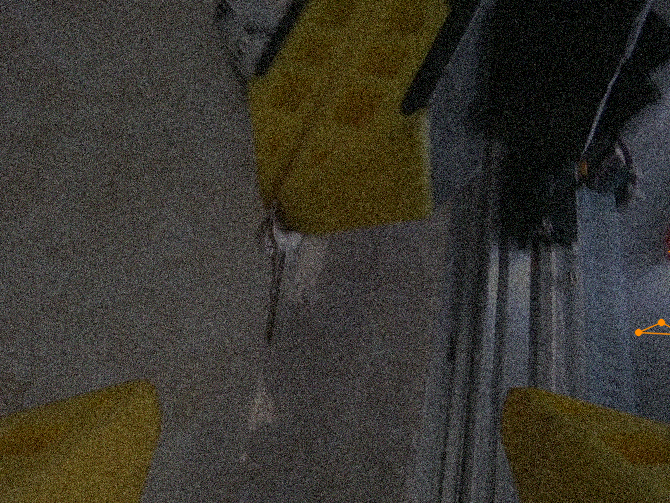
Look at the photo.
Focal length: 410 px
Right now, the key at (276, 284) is 0.23 meters from the gripper tips.
